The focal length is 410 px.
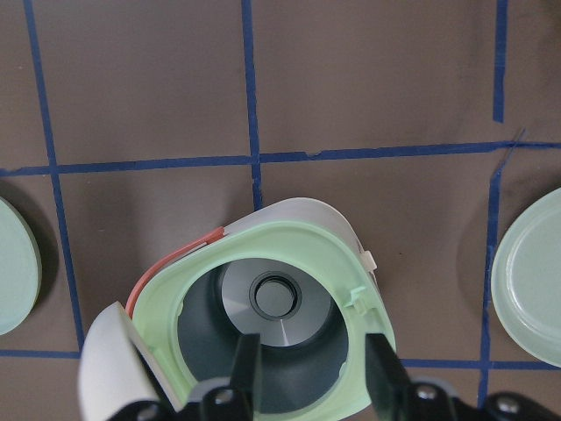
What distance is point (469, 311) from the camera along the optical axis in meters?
0.439

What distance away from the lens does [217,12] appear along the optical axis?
413mm

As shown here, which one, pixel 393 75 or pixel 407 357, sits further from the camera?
pixel 407 357

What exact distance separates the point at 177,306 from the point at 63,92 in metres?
0.305

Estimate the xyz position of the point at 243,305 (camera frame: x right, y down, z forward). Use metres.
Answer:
(-0.042, 0.098, 0.404)

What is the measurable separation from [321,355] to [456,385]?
19.1 centimetres

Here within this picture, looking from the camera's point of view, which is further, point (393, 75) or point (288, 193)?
point (288, 193)

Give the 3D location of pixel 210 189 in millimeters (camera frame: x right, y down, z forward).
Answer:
(-84, -20, 453)

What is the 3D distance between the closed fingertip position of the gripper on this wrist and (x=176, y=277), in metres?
0.159

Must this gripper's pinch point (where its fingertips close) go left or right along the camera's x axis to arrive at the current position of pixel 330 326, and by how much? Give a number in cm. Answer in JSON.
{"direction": "right", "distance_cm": 3.3}

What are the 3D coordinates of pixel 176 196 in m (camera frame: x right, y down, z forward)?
(-0.124, -0.013, 0.461)

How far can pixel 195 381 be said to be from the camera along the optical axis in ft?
1.111

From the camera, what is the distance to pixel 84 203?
0.479 meters

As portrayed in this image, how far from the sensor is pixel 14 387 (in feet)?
1.820

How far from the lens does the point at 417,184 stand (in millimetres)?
420

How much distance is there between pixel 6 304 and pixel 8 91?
27.0 centimetres

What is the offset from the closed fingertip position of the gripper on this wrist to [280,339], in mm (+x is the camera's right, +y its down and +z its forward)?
(-17, 71, 244)

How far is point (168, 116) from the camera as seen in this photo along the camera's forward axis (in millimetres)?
443

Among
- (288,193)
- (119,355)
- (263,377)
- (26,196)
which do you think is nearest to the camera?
(119,355)

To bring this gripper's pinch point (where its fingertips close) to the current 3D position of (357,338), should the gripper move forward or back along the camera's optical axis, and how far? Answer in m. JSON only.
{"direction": "forward", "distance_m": 0.118}

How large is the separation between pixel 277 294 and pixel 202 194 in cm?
14.5

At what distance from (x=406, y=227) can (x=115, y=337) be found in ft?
0.989

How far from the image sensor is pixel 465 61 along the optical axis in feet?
1.280

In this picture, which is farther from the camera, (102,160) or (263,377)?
(102,160)

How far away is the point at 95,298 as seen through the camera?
1.657 feet

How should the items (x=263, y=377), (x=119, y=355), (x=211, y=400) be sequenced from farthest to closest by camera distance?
(x=263, y=377), (x=119, y=355), (x=211, y=400)

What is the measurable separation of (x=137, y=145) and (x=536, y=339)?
47.6 centimetres
